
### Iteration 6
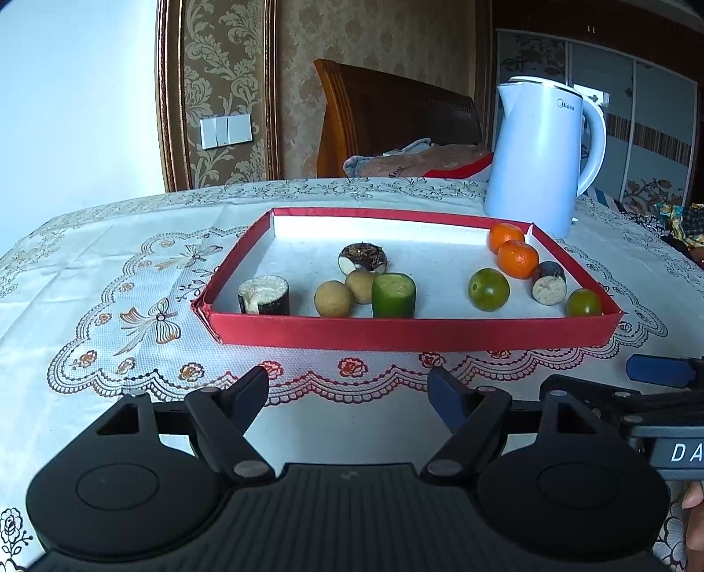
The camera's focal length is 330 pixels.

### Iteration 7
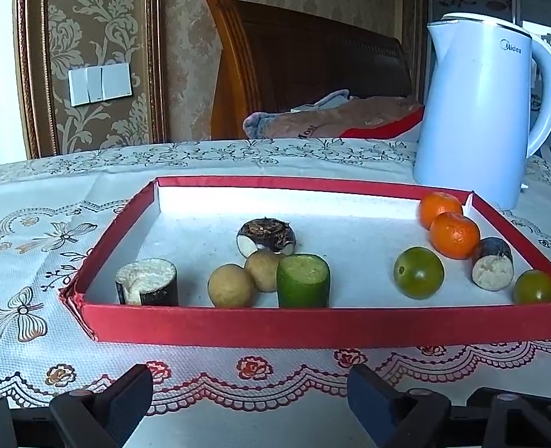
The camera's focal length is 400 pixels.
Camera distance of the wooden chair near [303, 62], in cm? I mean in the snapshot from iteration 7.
148.7

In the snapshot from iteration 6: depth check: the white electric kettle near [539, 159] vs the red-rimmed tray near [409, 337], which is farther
white electric kettle

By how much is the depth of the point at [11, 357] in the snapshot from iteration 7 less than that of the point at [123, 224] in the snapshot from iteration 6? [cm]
24.9

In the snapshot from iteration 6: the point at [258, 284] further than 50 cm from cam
No

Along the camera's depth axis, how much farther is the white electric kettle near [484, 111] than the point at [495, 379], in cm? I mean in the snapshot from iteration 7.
22.4

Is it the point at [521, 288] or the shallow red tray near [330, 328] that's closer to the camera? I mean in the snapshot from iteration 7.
shallow red tray near [330, 328]

